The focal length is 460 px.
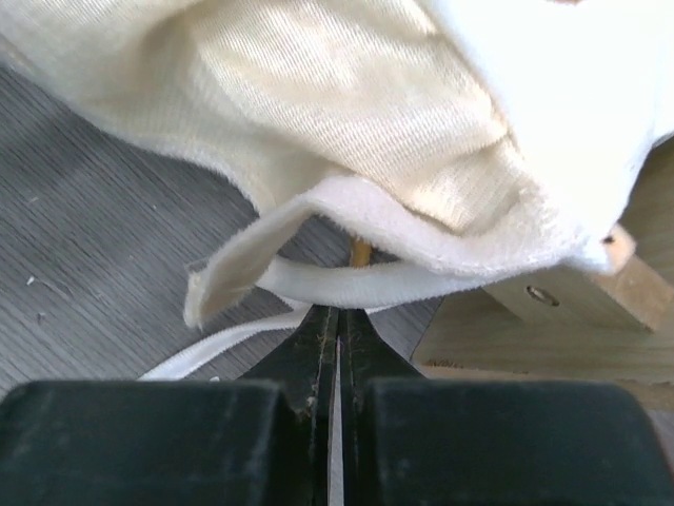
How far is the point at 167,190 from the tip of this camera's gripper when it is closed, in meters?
0.10

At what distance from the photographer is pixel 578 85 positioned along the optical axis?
0.09m

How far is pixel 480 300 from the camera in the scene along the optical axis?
0.19 m

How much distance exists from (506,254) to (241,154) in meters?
0.06

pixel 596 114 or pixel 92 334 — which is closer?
pixel 596 114

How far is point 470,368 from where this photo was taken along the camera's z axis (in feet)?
0.54

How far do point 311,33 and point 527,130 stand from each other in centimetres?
4.5

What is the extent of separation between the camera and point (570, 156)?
0.285ft

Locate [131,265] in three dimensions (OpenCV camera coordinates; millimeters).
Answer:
(-85, 5, 188)

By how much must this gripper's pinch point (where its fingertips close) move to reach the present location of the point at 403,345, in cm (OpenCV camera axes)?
(3.2, 2.7, 6.8)

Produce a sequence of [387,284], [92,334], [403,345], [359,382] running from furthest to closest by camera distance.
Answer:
[403,345], [92,334], [387,284], [359,382]

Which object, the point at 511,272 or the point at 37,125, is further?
the point at 37,125

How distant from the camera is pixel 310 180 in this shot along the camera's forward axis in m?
0.10

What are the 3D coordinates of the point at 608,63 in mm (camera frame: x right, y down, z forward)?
(53, -37, 87)

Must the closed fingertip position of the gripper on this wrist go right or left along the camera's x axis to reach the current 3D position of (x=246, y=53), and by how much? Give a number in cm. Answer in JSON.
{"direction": "left", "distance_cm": 1.8}

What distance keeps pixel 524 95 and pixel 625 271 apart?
0.171 feet

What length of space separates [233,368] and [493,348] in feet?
0.35

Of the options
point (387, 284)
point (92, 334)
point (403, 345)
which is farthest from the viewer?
point (403, 345)

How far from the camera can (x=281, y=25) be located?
87 millimetres

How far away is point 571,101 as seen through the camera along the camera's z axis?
0.281 ft

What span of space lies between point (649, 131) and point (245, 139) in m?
0.09

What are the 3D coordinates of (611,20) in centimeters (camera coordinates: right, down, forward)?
(5.3, -4.5, 8.6)

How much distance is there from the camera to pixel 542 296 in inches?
5.06

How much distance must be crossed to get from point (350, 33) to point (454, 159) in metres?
0.03

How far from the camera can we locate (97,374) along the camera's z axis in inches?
6.99

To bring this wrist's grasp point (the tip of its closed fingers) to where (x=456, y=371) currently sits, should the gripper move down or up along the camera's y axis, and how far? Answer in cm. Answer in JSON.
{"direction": "down", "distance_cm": 2.7}
